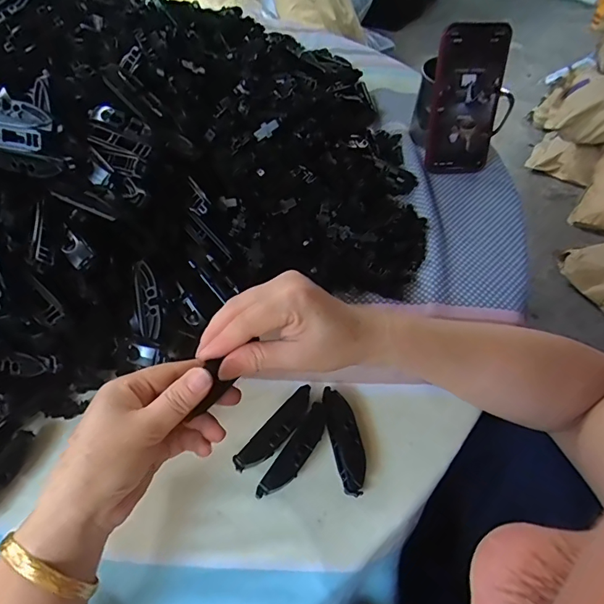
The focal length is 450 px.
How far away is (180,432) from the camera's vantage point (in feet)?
0.978

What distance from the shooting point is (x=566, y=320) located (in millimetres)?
1456

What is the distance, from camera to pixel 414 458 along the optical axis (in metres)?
0.336

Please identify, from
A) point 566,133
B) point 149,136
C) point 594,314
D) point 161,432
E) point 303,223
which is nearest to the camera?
point 161,432

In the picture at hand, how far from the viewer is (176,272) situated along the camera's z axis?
0.401 meters

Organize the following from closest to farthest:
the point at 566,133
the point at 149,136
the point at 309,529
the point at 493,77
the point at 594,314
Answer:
the point at 309,529 → the point at 149,136 → the point at 493,77 → the point at 594,314 → the point at 566,133

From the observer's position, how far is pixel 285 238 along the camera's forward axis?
0.427m

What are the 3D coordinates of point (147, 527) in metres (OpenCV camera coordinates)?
(-0.103, 0.151, 0.297)

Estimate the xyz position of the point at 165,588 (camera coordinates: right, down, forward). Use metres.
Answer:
(-0.085, 0.179, 0.278)

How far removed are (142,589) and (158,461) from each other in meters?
0.075

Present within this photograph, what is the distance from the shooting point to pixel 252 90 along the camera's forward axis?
0.476 m

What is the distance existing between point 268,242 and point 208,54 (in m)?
0.248

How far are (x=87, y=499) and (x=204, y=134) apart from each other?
0.338 m

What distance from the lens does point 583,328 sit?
4.664 ft

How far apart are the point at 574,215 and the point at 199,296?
6.183 feet

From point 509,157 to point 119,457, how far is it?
8.643ft

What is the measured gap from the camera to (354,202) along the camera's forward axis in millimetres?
458

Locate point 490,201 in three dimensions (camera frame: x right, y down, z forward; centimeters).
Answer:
(22.2, -11.9, 52.6)

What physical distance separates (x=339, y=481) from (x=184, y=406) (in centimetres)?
12.8

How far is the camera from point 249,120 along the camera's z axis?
44.7 cm

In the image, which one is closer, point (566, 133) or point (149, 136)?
point (149, 136)

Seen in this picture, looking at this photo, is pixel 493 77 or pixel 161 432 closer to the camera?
pixel 161 432
